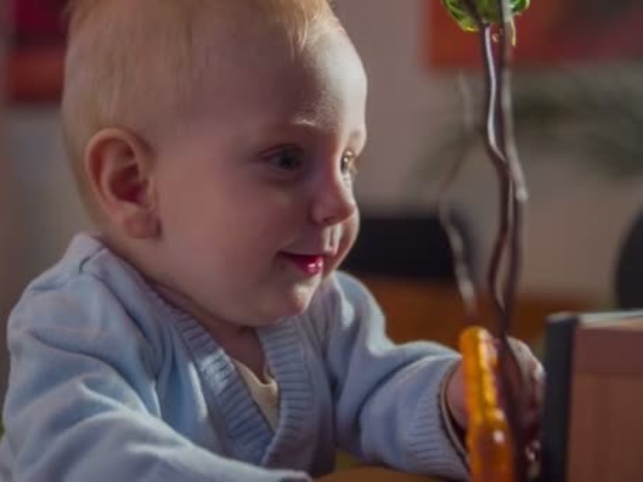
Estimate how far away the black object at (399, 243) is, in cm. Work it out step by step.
Endpoints: (354, 243), (473, 251)
True size: about 16.7 cm
Size in pixels = sqrt((473 - 354)^2 + (251 - 243)^2) = 119 px
Focal length: about 2050 px
Distance from the camera = focal length * true size / size in pixels = 2050 * 16.7 / 119 = 287.7 cm
